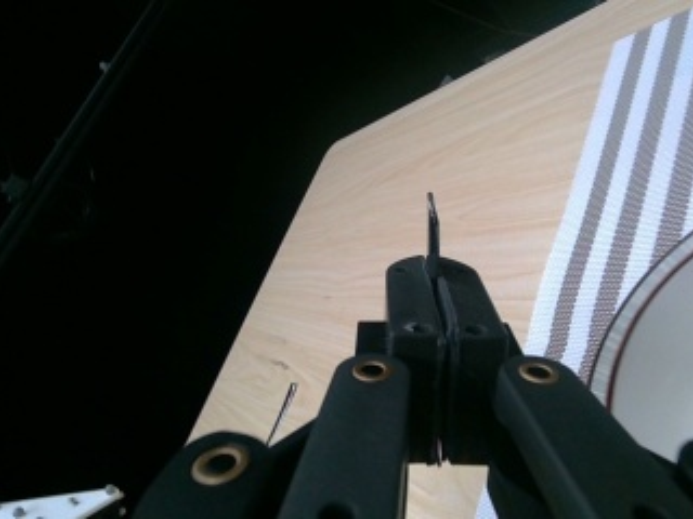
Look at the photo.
1. Find the placemat. Give the pixel, then the depth in centimeters.
[681, 107], 24.3 centimetres
